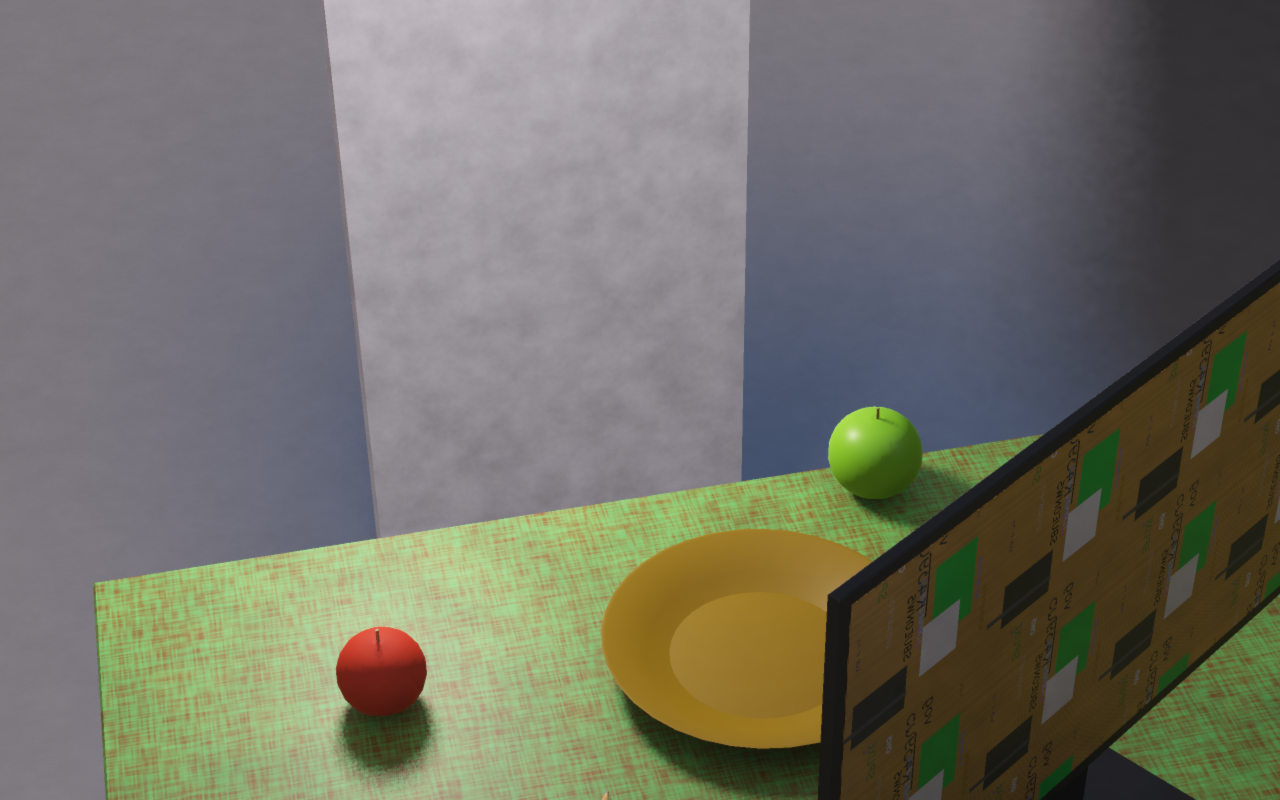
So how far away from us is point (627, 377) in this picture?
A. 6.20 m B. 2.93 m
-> B
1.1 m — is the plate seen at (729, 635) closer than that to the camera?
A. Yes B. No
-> B
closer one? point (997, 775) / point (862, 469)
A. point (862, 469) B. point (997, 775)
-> B
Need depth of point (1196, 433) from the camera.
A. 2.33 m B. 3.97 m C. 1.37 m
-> C
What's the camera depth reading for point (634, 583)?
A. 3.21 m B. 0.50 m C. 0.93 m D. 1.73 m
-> D
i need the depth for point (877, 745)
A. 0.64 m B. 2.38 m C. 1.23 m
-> C
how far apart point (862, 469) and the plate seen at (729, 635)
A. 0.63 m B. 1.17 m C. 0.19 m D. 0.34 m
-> C
